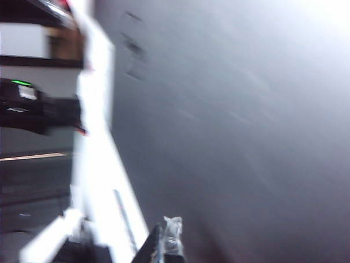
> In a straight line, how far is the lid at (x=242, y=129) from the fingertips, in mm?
58
